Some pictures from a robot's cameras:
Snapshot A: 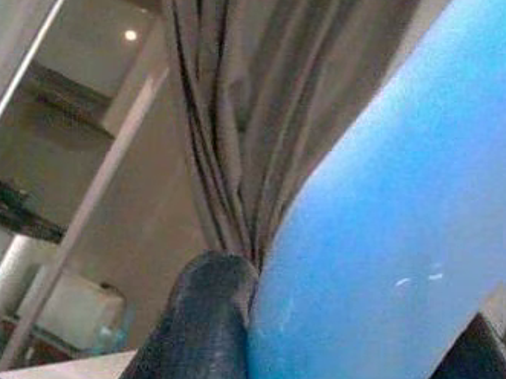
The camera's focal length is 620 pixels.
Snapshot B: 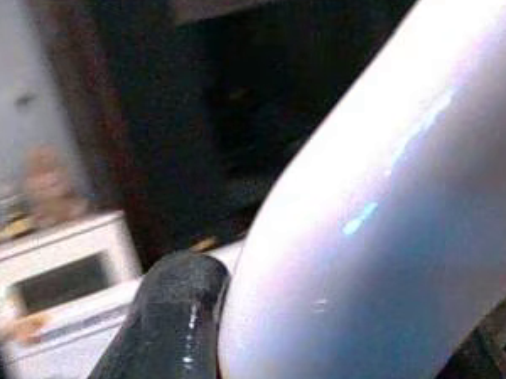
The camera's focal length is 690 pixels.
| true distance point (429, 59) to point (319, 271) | 21mm |
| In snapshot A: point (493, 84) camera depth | 57mm |
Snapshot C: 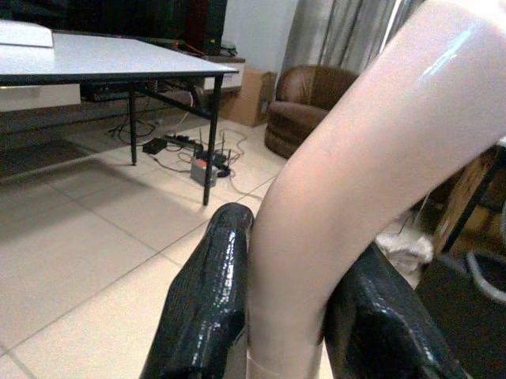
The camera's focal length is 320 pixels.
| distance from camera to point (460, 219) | 1019mm |
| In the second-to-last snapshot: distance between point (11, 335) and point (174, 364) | 949mm |
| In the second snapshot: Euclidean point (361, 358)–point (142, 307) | 24mm |
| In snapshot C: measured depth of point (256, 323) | 76mm |
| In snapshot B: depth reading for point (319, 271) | 61mm |
